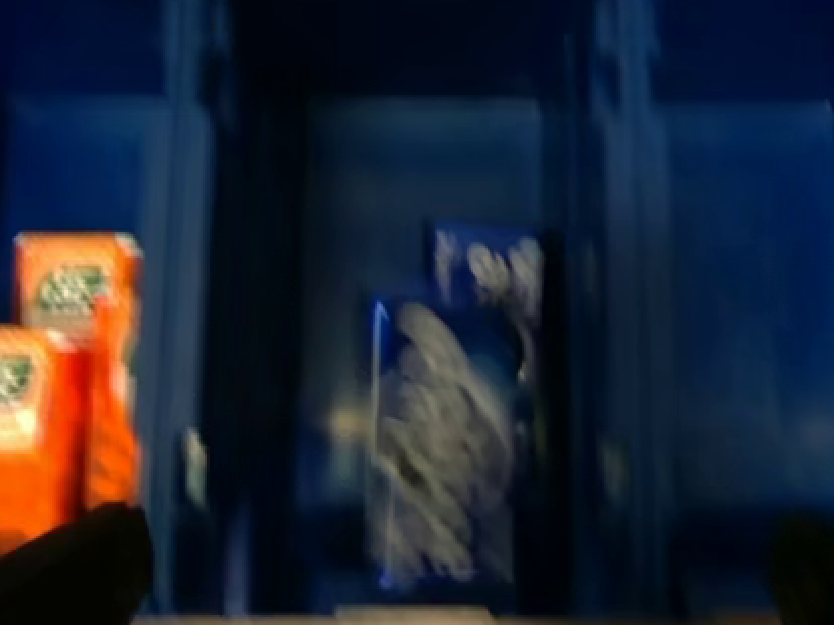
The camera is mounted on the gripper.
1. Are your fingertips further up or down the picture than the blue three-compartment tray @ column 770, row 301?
The fingertips are further down in the picture.
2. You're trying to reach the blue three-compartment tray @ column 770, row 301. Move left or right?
Right, no doubt.
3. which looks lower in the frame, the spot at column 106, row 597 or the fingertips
The spot at column 106, row 597 is lower in the frame.
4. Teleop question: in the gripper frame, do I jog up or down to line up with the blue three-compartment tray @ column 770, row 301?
You'd move down.
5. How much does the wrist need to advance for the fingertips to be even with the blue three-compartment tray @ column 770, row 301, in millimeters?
122 mm.
